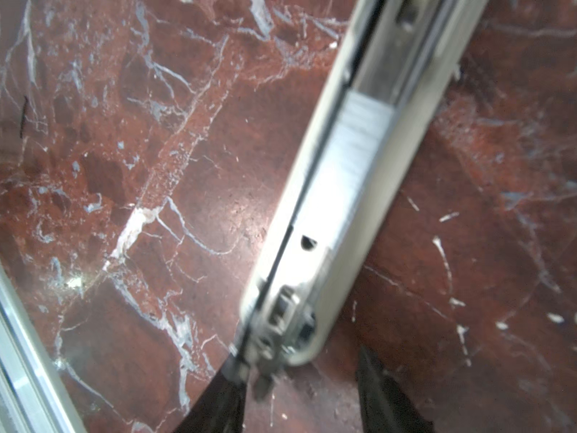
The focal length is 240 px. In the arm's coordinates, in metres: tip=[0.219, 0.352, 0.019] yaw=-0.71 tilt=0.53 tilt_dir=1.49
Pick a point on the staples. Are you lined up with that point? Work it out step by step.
Staples: pixel (363, 150)
Spot straight below the gripper: (301, 350)
Error right in the picture ≈ 0.024 m
Error up in the picture ≈ 0.071 m
Picture right, in the arm's axes = (cos(yaw), sin(yaw)) = (cos(-0.71), sin(-0.71)) = (0.758, -0.652)
Picture up, in the arm's axes = (-sin(yaw), cos(yaw)) = (0.652, 0.758)
Move = error right × picture right + error up × picture up = 0.024 × (0.758, -0.652) + 0.071 × (0.652, 0.758) = (0.064, 0.038) m
Target = tip + move = (0.219, 0.352) + (0.064, 0.038) = (0.283, 0.390) m
Distance to move = √(0.064² + 0.038²) = 0.074 m
Lined up (within 0.02 m)? 0.074 ≥ 0.02, so no
